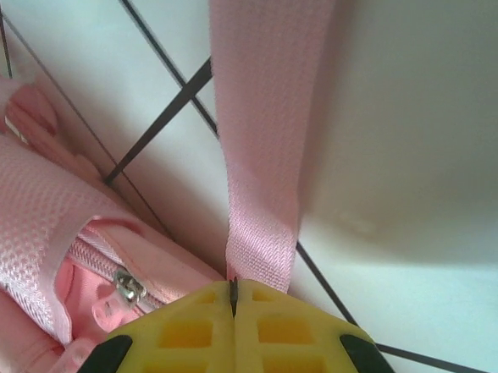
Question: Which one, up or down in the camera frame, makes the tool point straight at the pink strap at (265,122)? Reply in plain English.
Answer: Up, in its own frame.

